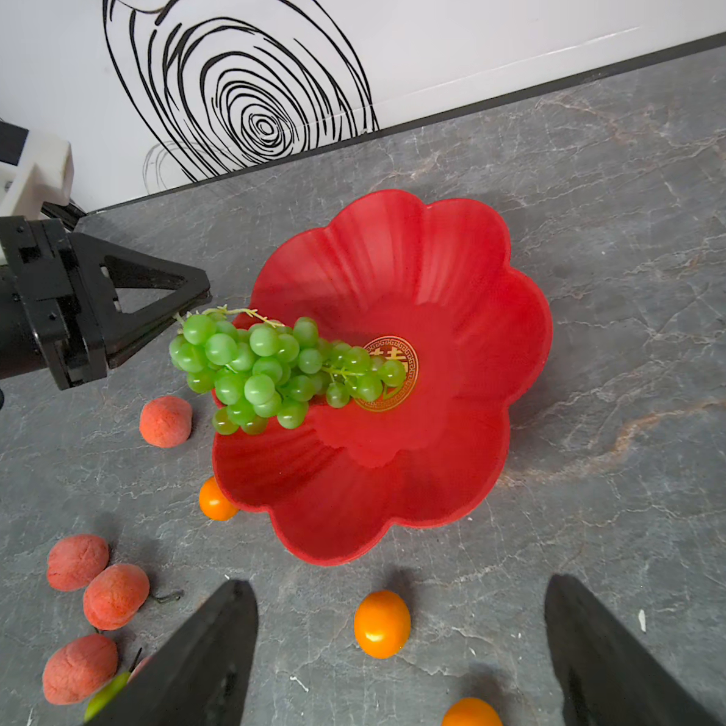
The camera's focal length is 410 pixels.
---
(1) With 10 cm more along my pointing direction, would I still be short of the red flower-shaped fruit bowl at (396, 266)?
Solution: Yes.
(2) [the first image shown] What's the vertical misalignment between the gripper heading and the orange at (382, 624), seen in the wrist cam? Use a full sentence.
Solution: Looking through the wrist camera, the vertical separation between the gripper's forward line and the orange at (382, 624) is 14 cm down.
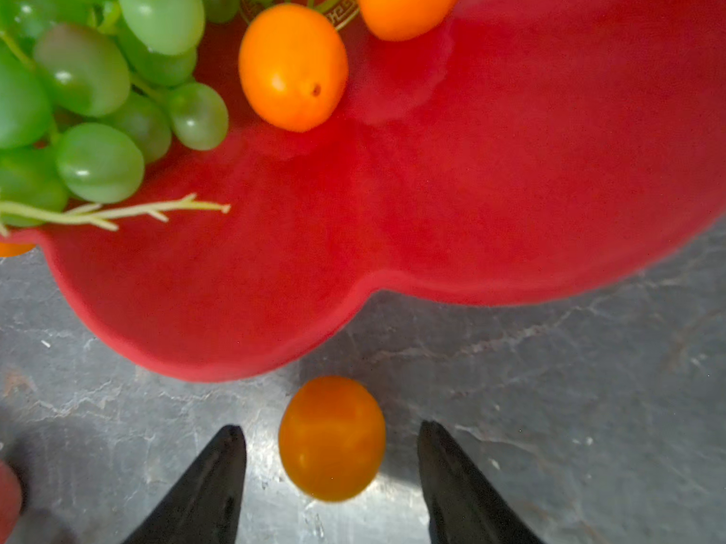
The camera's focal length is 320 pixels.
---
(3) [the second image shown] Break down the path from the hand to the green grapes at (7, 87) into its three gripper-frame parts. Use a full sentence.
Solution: Getting the fingertips onto the green grapes at (7, 87) requires moving 6 cm left, 9 cm up and 1 cm forward.
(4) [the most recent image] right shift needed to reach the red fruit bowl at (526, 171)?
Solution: Yes.
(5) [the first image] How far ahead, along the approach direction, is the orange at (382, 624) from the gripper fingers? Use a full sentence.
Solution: The forward offset of the orange at (382, 624) from the gripper's fingertips along the gripper's pointing direction is 8 cm.
